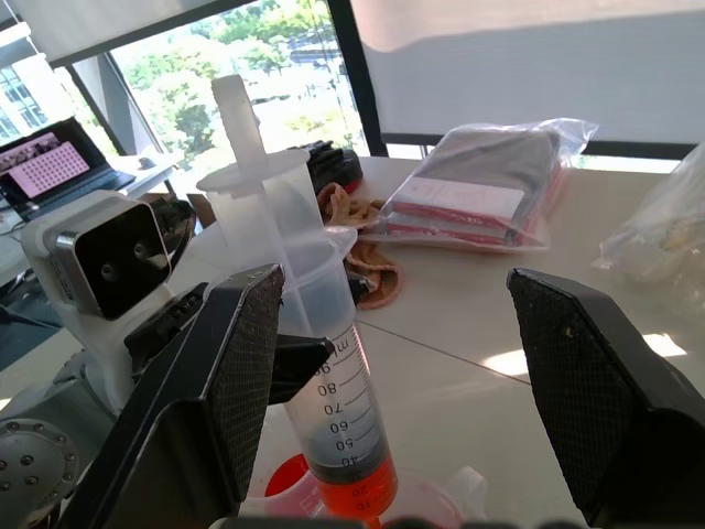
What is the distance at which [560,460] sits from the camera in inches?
3.09

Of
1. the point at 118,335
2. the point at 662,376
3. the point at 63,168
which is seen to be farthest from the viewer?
the point at 63,168

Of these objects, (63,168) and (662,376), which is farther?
(63,168)

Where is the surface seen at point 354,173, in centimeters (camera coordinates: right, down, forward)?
(1.1, -16.2, 79.2)

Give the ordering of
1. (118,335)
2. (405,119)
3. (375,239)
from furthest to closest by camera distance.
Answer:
(405,119) > (375,239) > (118,335)

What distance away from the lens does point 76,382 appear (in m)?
0.215

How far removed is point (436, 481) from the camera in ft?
1.100

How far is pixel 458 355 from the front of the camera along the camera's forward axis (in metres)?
0.434

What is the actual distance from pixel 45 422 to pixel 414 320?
14.04 inches

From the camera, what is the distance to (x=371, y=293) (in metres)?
0.543

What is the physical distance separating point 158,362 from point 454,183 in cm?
56.4

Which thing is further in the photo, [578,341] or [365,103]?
[365,103]

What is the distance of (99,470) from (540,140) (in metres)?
0.688

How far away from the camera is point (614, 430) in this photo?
0.206 ft

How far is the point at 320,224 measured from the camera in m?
0.146

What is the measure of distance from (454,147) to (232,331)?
663 mm

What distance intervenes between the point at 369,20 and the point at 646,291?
91.7cm

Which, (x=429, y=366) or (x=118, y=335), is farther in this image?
(x=429, y=366)

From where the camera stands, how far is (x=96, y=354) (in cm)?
18.8

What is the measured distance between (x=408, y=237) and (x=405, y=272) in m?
0.050

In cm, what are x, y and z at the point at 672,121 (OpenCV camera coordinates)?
(56.0, -24.4, 74.8)

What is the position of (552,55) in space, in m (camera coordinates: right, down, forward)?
(0.387, -0.392, 0.821)

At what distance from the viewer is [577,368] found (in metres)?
0.072
